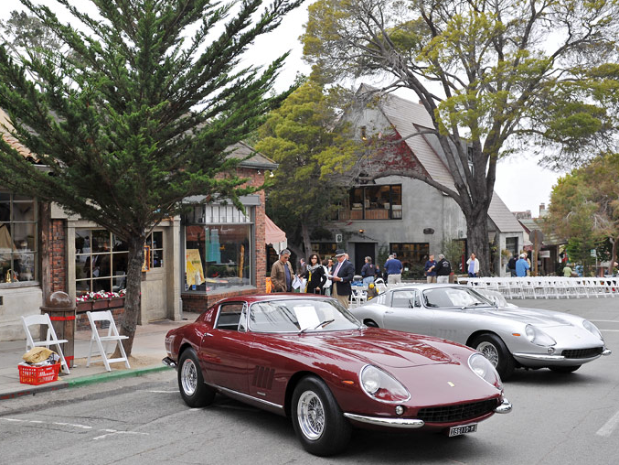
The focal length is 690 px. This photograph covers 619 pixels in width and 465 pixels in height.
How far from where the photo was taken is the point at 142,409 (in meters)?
7.91

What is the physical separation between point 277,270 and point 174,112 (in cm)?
681

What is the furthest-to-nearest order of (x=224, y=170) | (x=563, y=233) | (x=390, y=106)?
(x=563, y=233)
(x=390, y=106)
(x=224, y=170)

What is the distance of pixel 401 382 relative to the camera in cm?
583

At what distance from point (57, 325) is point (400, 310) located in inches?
210

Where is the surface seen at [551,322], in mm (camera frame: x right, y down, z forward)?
(3331, 1247, 9813)

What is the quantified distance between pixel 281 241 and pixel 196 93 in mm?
16419

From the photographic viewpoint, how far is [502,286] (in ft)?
88.9

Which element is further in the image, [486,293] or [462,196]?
[462,196]

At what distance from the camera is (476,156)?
28.9 m

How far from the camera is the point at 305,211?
121 feet

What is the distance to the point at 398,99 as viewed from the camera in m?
42.3

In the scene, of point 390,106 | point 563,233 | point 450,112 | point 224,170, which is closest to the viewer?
point 224,170

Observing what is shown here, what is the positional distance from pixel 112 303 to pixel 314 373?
10012 millimetres

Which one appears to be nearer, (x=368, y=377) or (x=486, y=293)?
(x=368, y=377)

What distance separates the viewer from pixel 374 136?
30.0 meters

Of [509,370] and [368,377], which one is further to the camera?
[509,370]

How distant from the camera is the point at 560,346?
30.3ft

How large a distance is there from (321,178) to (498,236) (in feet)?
54.8

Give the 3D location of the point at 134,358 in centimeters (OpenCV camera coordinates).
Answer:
(-288, 207, 1110)

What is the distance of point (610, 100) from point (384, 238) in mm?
15700

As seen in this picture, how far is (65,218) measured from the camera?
46.1 ft

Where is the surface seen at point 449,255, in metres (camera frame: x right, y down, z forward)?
(7.32, 1.23, 36.96)
